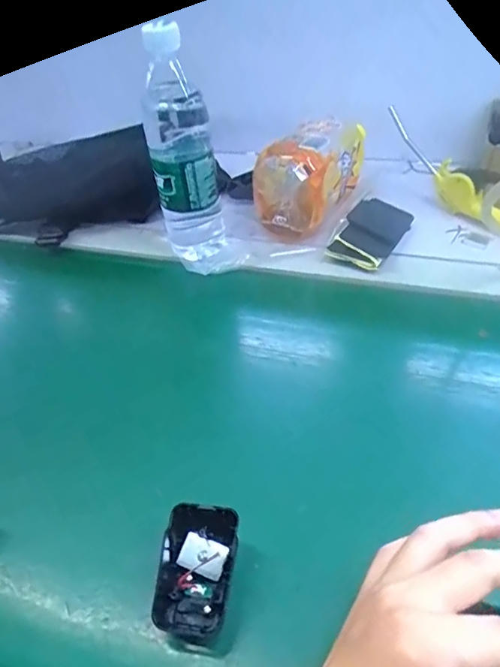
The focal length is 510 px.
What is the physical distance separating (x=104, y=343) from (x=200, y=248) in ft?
0.588

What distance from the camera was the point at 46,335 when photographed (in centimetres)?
60.3

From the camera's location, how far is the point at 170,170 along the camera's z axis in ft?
1.679

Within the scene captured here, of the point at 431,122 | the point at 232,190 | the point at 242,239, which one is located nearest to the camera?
the point at 242,239

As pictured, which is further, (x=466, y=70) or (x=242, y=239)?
(x=466, y=70)

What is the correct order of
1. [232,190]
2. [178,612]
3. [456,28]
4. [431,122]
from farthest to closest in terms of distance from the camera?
[431,122]
[456,28]
[232,190]
[178,612]

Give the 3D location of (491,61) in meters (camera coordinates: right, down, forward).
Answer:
(0.415, -0.466, 0.880)

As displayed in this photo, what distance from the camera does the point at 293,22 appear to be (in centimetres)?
67.8

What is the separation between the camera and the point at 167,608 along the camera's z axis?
1.005 feet

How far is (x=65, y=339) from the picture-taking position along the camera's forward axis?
612 mm

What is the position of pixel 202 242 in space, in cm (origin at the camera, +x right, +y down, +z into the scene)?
(-5.4, -10.2, 57.9)

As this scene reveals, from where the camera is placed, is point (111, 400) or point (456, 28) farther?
point (456, 28)

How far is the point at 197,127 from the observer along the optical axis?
19.41 inches

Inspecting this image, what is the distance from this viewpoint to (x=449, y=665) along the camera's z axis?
0.203 meters

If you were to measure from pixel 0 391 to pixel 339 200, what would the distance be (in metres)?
0.491

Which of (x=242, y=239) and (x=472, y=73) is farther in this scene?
(x=472, y=73)

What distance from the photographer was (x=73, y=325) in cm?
60.6

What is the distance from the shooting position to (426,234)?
56.4cm

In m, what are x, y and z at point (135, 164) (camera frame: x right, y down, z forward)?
(-0.211, -0.312, 0.942)

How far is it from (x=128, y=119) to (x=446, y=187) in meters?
0.502

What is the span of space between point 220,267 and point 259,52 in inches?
11.62

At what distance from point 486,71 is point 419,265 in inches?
22.34

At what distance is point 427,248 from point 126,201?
686mm
